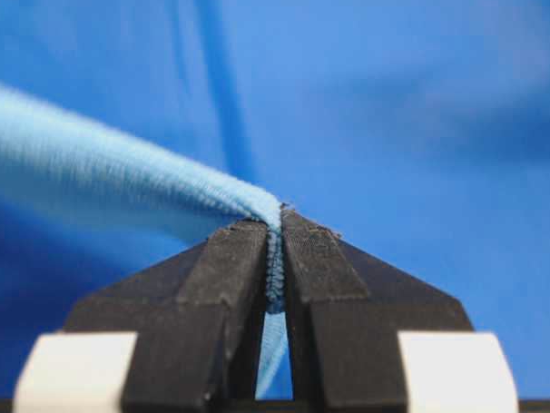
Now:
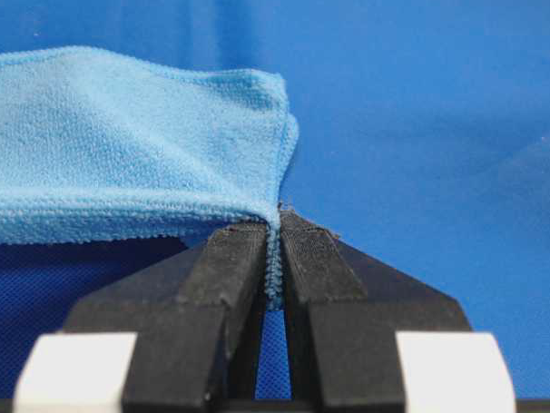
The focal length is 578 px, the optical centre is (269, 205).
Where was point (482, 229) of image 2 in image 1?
[386, 171]
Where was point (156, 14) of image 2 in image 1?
[161, 39]
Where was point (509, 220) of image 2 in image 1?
[405, 163]
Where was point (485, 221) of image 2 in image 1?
[388, 165]
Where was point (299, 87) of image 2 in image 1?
[263, 84]
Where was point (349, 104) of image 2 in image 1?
[297, 93]
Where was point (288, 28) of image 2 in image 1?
[252, 40]
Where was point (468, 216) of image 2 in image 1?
[377, 163]
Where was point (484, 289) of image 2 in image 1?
[386, 210]
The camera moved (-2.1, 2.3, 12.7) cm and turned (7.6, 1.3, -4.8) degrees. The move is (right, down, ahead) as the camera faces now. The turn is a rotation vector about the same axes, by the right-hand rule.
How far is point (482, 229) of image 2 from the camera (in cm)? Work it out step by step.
Match in image 1: (386, 171)
Lens distortion: small
Without the rotation = (386, 171) rotated by (-7.6, -1.3, 4.8) degrees = (372, 257)
Shift in x = 372 - 482 = -110 px
Pixels from centre = 372 - 269 = 103 px
Depth = (focal length * move right - pixels from centre * move ahead) / shift = (578 * (-2.1) - 103 * 12.7) / (-110) = (-1213.8 - 1308.1) / (-110) = -2521.9 / (-110) = 22.9 cm
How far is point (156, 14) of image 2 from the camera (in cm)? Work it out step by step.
Match in image 1: (161, 39)
Lens distortion: small
Without the rotation = (161, 39) rotated by (-7.6, -1.3, 4.8) degrees = (162, 110)
Shift in y = 110 - 14 = 96 px
Pixels from centre = 110 - 205 = -95 px
Depth = (focal length * move down - pixels from centre * move ahead) / shift = (578 * 2.3 - (-95) * 12.7) / 96 = (1329.4 - (-1206.5)) / 96 = 2535.9 / 96 = 26.4 cm
